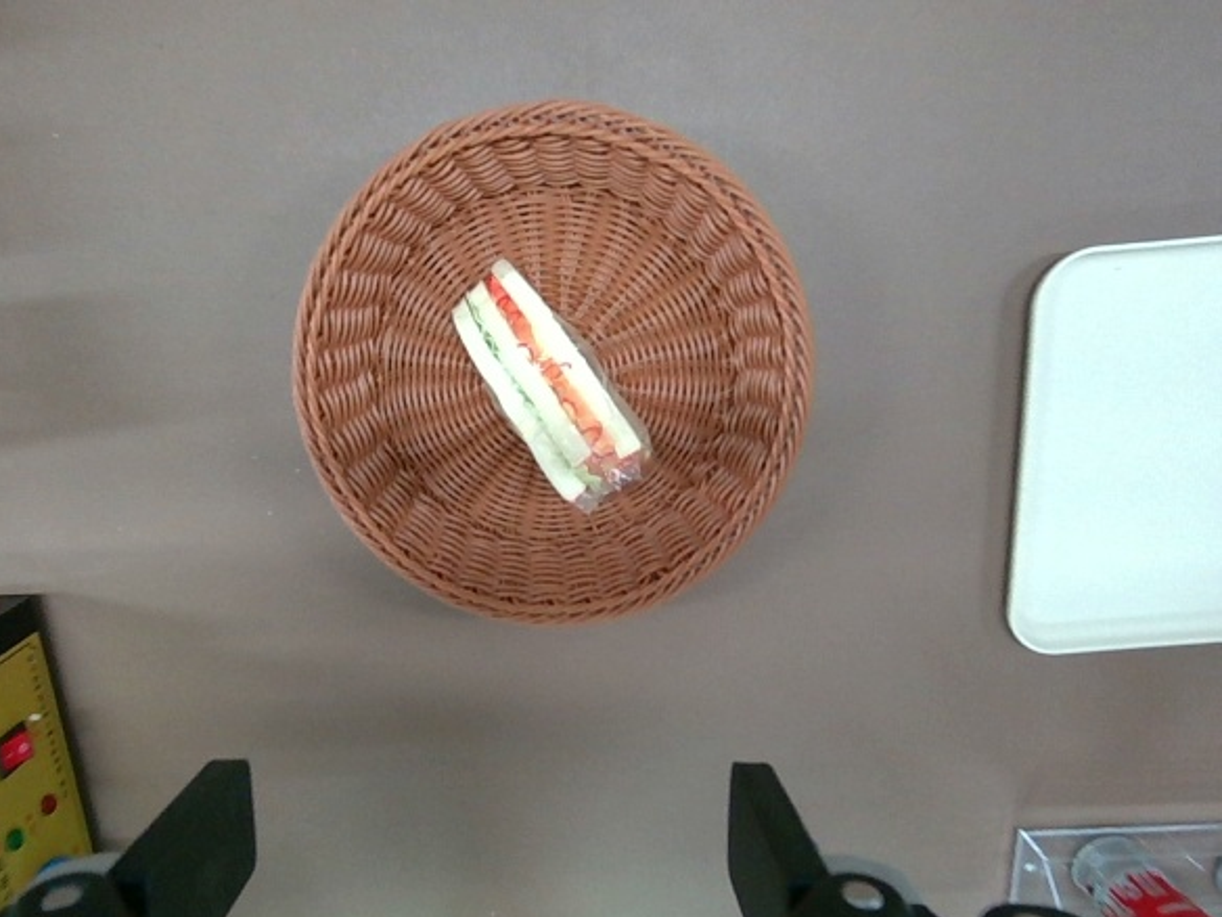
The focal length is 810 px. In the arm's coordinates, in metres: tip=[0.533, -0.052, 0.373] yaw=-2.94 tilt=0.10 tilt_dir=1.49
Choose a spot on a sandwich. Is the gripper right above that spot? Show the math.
Sandwich: at (553, 384)
Where the gripper would land: (551, 444)
Gap right in the image ≈ 0.005 m
Gap up in the image ≈ 0.048 m
Image right, in the arm's axes = (cos(yaw), sin(yaw)) = (cos(-2.94), sin(-2.94)) = (-0.980, -0.200)
Image up, in the arm's axes = (-sin(yaw), cos(yaw)) = (0.200, -0.980)
Move = gap right × image right + gap up × image up = 0.005 × (-0.980, -0.200) + 0.048 × (0.200, -0.980) = (0.005, -0.048) m
Target = tip + move = (0.533, -0.052) + (0.005, -0.048) = (0.538, -0.100) m
Distance to move = √(0.005² + (-0.048)²) = 0.048 m
Lined up (within 0.02 m)? 0.048 ≥ 0.02, so no
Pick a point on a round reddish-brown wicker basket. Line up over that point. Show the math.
Round reddish-brown wicker basket: at (363, 449)
Where the gripper would land: (551, 444)
Gap right in the image ≈ -0.114 m
Gap up in the image ≈ 0.004 m
Image right, in the arm's axes = (cos(yaw), sin(yaw)) = (cos(-2.94), sin(-2.94)) = (-0.980, -0.200)
Image up, in the arm's axes = (-sin(yaw), cos(yaw)) = (0.200, -0.980)
Move = gap right × image right + gap up × image up = -0.114 × (-0.980, -0.200) + 0.004 × (0.200, -0.980) = (0.113, 0.019) m
Target = tip + move = (0.533, -0.052) + (0.113, 0.019) = (0.646, -0.033) m
Distance to move = √(0.113² + 0.019²) = 0.115 m
Already lined up (within 0.02 m)? 0.115 ≥ 0.02, so no
